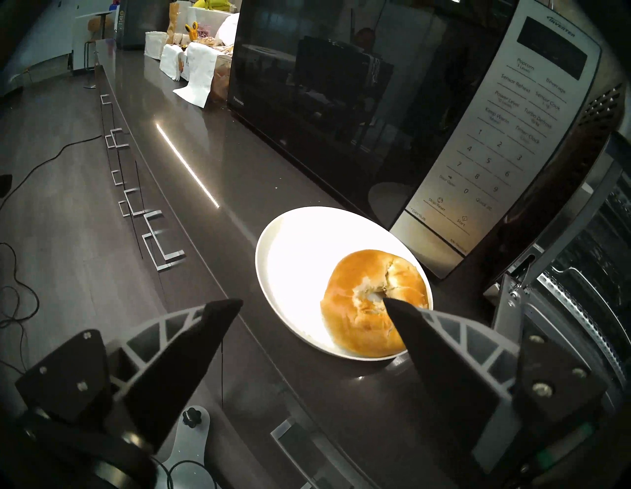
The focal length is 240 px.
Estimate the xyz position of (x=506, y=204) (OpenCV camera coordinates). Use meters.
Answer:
(0.178, -0.031, 0.199)

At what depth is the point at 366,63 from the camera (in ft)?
0.819

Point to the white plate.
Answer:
(294, 260)

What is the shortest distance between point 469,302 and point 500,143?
0.186m

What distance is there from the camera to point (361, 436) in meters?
0.149

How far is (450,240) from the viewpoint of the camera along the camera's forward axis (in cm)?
24.7

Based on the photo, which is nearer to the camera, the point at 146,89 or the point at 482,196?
the point at 482,196

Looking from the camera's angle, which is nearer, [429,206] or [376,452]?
[376,452]

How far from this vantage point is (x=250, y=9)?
0.335m

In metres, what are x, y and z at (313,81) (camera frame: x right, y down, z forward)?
(0.002, -0.213, 0.308)

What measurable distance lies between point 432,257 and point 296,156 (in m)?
0.251

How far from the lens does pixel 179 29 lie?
0.669 meters

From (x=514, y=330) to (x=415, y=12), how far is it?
301mm

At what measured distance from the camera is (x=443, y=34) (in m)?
0.184

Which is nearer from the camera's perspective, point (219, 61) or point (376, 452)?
point (376, 452)

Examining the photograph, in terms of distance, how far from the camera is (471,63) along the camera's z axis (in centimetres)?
17.9

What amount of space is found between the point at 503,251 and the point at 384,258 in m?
0.144

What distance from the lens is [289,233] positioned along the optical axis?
0.859ft
